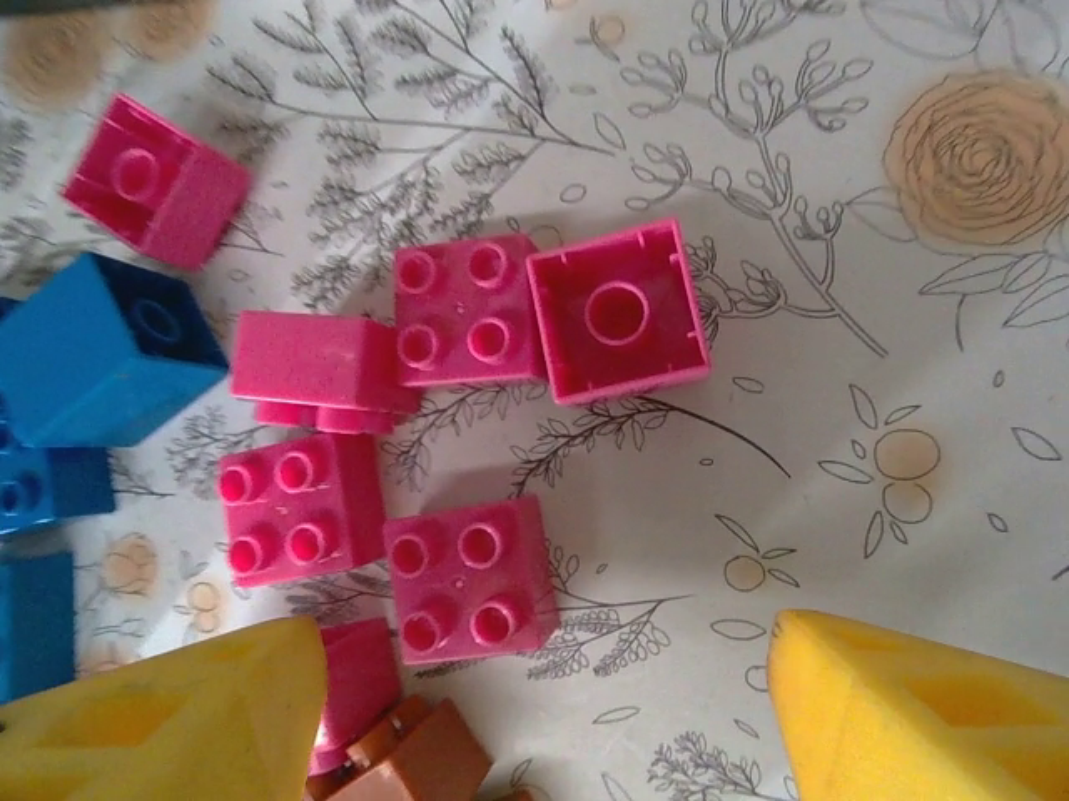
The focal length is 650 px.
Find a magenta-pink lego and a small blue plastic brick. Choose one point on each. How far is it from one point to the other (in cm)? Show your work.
Magenta-pink lego: pixel (154, 184), depth ≈ 16.2 cm
Small blue plastic brick: pixel (109, 351), depth ≈ 14.9 cm
Difference in the image plane ≈ 4.3 cm
Depth difference = 16.2 - 14.9 = 1.3 cm
Distance = √(difference in the image plane² + depth difference²) = √(4.3² + 1.3²) = 4.5 cm
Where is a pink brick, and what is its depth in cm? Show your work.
Position in the image: (470, 568)
Edges: (457, 510), (484, 656)
Apparent size = √((484 - 457)² + (656 - 510)²) = 148 px
Real size ≈ 3.1 cm
Depth = focal length × real size / apparent size = 650 × 3.1 / 148 = 13.6 cm
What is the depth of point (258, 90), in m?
0.18
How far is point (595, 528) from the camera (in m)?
0.15
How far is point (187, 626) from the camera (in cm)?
17.6
